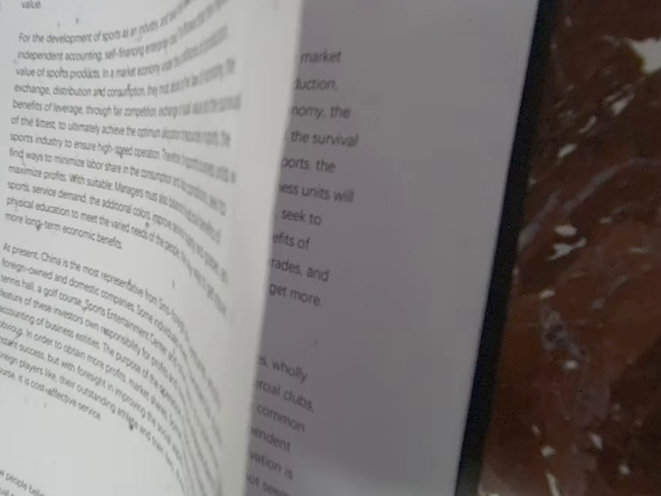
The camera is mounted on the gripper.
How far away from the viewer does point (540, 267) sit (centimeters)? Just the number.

12.9

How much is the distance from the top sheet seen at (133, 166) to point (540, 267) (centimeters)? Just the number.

11.4

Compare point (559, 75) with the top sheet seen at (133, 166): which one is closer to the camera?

point (559, 75)

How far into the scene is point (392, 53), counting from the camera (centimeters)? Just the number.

13.2

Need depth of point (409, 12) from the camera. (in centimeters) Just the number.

13.1

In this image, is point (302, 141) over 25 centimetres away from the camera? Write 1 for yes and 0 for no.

0

